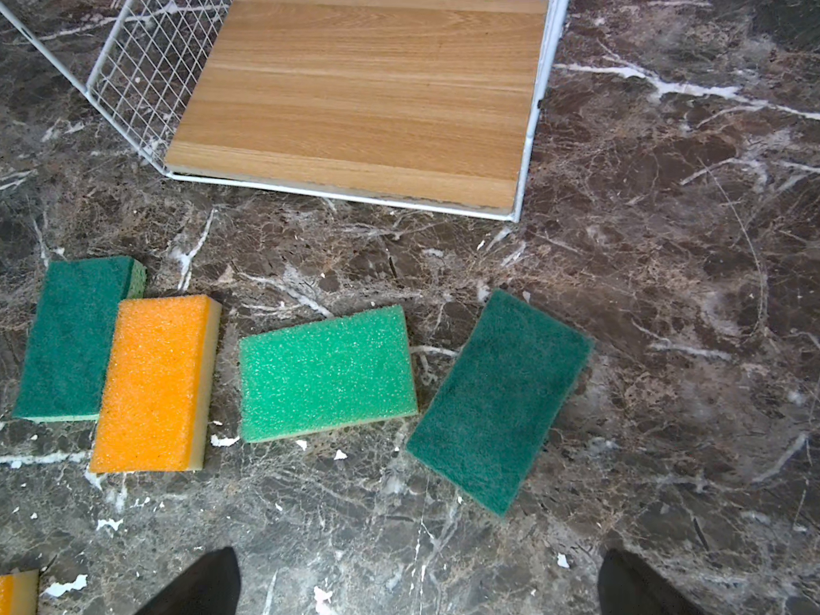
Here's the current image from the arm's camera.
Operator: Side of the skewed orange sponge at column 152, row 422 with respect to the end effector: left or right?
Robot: left
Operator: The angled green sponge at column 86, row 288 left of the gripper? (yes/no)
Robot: yes
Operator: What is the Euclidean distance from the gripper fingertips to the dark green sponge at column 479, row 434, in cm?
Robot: 14.5cm
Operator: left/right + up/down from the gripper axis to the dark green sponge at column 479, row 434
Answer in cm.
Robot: 4.1cm right; 6.0cm down
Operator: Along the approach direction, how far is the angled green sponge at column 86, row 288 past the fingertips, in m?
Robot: 0.229m
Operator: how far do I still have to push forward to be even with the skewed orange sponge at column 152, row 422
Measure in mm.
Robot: 157mm
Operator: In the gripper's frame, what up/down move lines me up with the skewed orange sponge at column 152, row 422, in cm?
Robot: 7.2cm down
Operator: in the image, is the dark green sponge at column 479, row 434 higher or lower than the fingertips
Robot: higher
